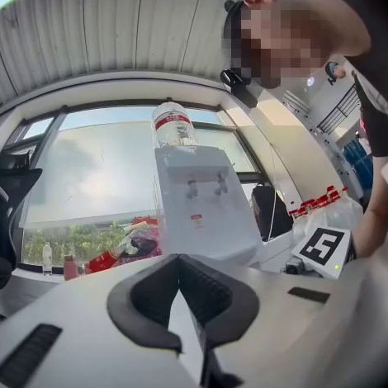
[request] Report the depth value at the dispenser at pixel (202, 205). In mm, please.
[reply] Approximately 404 millimetres
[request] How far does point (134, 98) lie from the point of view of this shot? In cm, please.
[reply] Approximately 149.0 centimetres
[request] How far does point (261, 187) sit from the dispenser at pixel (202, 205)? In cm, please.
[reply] Approximately 102.0 centimetres
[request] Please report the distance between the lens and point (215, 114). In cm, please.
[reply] Approximately 204.4 centimetres
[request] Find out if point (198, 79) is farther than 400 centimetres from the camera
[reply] Nope
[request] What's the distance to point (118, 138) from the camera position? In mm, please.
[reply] Approximately 1151 millimetres
